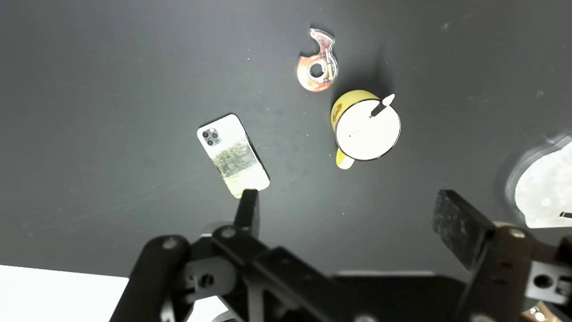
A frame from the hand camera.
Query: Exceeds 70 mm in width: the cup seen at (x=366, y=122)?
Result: yes
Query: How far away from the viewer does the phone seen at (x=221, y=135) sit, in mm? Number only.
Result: 559
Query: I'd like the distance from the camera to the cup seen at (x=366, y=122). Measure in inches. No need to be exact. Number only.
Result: 19
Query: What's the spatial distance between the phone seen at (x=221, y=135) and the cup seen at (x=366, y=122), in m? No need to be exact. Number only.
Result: 0.24
